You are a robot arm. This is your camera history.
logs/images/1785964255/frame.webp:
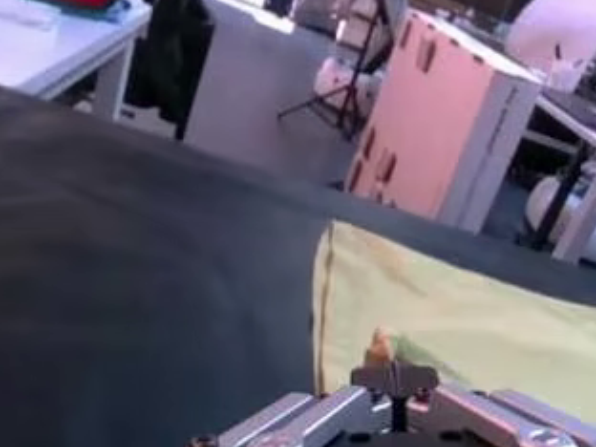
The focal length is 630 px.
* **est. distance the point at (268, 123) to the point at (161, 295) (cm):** 306
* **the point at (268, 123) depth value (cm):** 340
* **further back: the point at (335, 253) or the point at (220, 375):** point at (335, 253)
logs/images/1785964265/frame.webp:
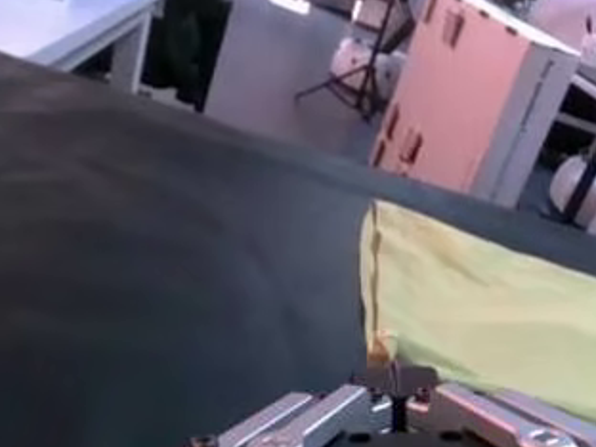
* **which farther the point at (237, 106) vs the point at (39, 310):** point at (237, 106)
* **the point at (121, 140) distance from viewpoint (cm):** 47
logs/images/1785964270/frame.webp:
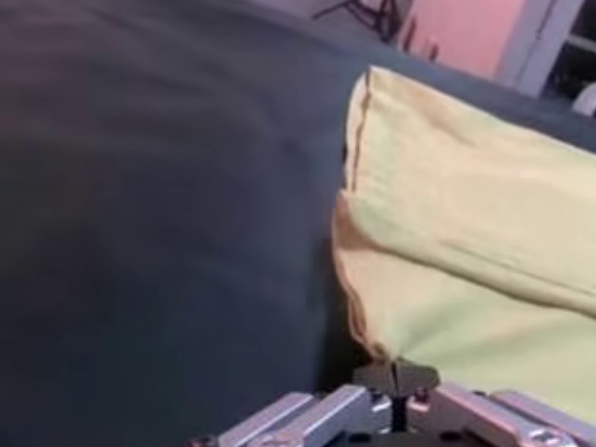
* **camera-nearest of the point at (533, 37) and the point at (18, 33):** point at (18, 33)
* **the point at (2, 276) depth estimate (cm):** 23
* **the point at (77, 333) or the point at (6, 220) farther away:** point at (6, 220)
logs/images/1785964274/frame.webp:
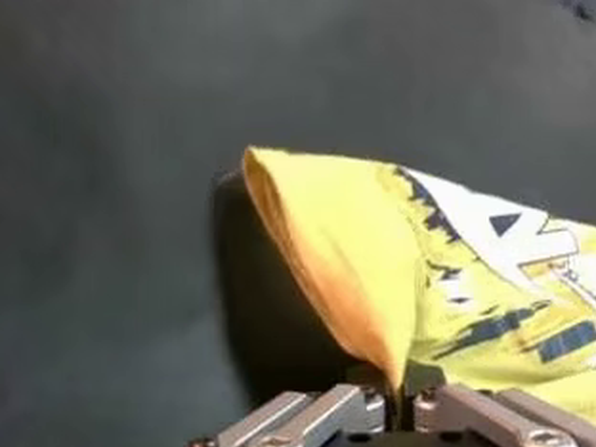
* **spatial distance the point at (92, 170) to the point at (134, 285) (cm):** 5
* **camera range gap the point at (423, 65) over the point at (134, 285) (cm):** 18
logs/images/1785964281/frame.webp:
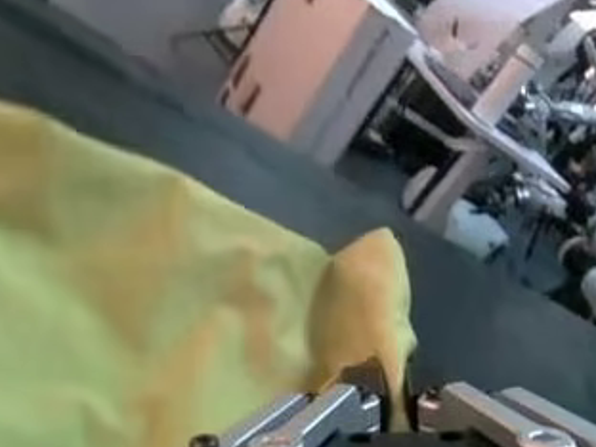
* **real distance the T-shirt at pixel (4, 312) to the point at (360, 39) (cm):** 99
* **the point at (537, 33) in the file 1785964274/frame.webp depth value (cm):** 53
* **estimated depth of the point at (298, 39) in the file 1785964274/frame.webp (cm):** 35
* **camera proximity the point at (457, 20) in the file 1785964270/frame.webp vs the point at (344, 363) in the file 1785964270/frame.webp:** point at (344, 363) in the file 1785964270/frame.webp
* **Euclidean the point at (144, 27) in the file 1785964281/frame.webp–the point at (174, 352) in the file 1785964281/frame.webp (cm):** 321
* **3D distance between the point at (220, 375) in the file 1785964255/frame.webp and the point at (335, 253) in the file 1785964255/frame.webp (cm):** 18
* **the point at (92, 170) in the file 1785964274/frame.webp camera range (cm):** 24
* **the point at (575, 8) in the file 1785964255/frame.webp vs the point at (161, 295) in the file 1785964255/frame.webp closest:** point at (161, 295) in the file 1785964255/frame.webp
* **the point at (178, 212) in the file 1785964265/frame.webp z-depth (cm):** 40
